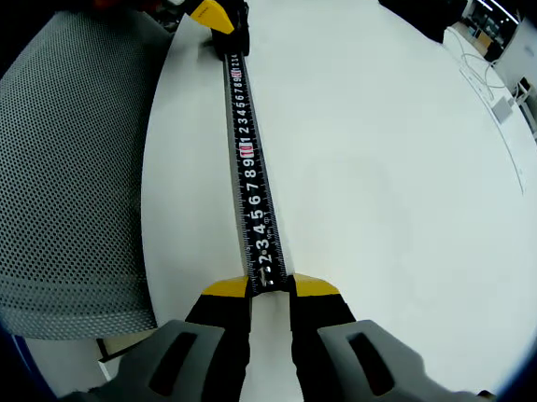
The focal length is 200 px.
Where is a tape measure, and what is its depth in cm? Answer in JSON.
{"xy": [256, 219], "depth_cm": 13.2}
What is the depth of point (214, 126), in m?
0.172
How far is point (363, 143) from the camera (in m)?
0.158
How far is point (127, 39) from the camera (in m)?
0.182
